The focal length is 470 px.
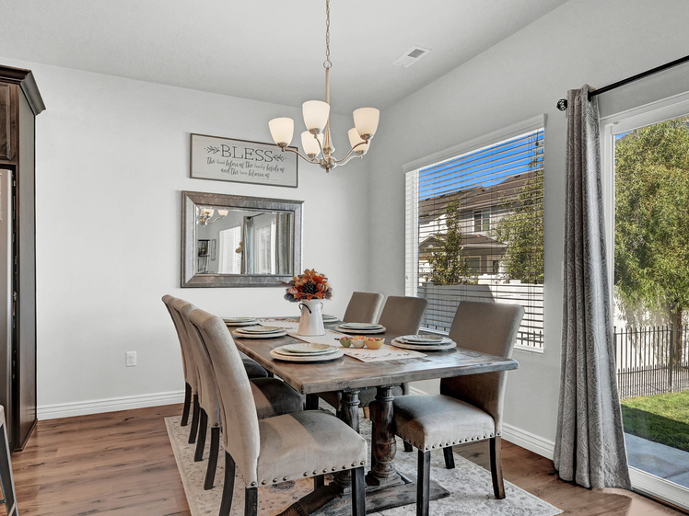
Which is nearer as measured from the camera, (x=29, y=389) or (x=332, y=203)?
(x=29, y=389)

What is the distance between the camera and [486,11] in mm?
2928

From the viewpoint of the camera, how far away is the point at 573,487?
251cm

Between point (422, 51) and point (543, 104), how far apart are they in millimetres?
940

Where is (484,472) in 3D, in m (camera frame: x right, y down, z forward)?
(0.77, 1.18, 2.64)

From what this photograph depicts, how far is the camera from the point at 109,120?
3710 millimetres

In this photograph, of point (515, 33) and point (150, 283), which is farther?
point (150, 283)

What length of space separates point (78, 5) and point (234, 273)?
226cm

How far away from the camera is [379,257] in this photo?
15.5 feet

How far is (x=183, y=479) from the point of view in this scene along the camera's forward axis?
2.49m

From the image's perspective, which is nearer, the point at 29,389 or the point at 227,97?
the point at 29,389

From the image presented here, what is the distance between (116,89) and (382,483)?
3.49 m

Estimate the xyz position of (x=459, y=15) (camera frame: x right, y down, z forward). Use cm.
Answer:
(69, -148, 296)

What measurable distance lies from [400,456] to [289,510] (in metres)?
0.93

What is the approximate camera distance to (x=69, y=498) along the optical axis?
2.27 meters

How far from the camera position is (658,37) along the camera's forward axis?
2.42 m

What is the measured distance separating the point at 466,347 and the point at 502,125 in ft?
5.28

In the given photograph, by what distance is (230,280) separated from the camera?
4151 mm

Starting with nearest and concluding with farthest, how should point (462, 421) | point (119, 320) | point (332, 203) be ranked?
point (462, 421) < point (119, 320) < point (332, 203)

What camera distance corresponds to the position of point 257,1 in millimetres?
2746

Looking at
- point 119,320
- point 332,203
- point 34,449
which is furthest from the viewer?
point 332,203

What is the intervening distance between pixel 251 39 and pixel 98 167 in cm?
159

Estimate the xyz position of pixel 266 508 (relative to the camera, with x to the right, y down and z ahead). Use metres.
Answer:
(-0.37, 1.18, 2.20)
